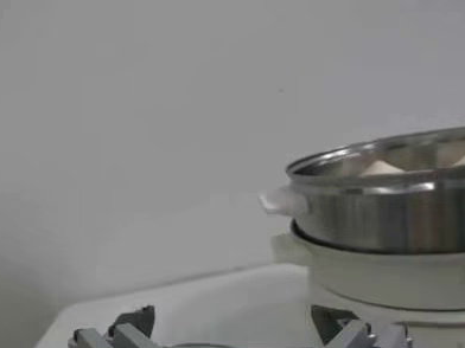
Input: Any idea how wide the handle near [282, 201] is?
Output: Best guess: 46mm.
